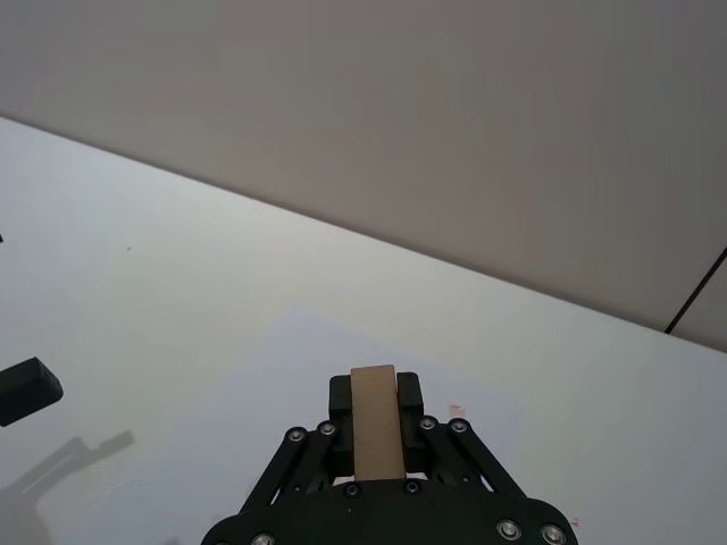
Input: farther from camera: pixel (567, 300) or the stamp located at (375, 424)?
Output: pixel (567, 300)
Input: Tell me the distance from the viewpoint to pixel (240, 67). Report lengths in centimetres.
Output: 44 centimetres
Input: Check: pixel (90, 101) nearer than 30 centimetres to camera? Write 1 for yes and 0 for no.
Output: 0
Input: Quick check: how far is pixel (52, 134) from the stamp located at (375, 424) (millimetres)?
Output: 648 millimetres
